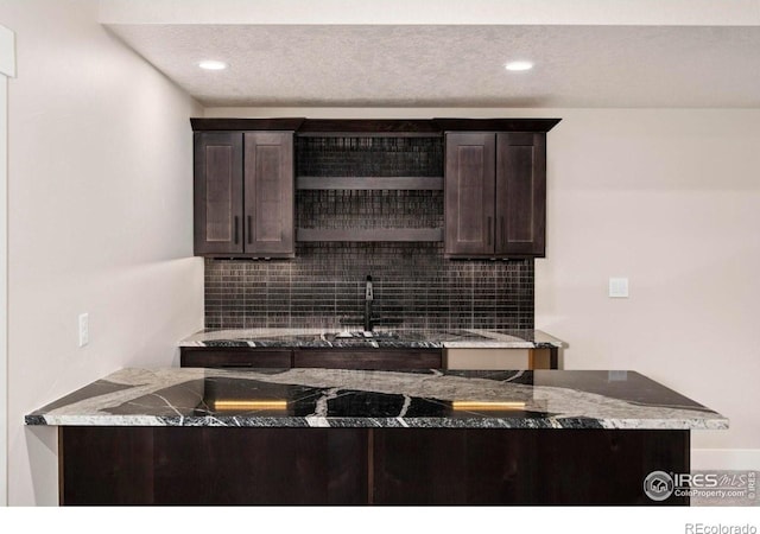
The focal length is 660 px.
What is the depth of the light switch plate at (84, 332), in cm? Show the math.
Edge pixels: (83, 313), (83, 346)
True size ≈ 12.7 cm
Apparent size = 346 − 313 = 33 px
Depth = focal length × true size ÷ apparent size = 660 × 12.7 ÷ 33 = 254.0 cm
